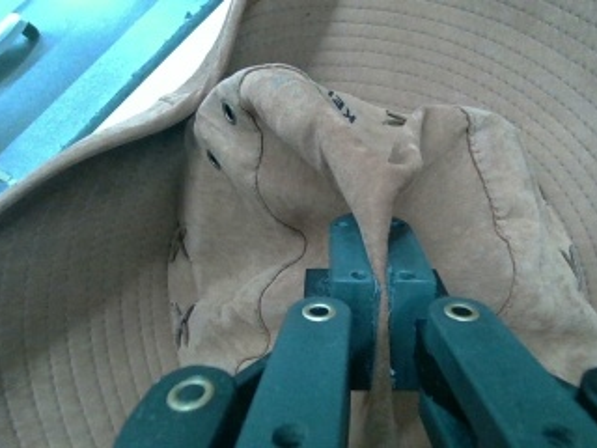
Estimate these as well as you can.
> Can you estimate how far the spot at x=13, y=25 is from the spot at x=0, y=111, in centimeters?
about 36.5 centimeters
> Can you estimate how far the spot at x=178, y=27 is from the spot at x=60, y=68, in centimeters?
about 46.9 centimeters
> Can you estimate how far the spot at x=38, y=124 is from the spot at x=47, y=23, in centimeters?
about 52.5 centimeters
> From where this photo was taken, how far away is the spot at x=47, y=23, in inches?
about 66.2 inches
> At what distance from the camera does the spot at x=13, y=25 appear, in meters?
about 1.614 meters
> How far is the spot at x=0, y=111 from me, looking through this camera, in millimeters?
about 1524 millimeters
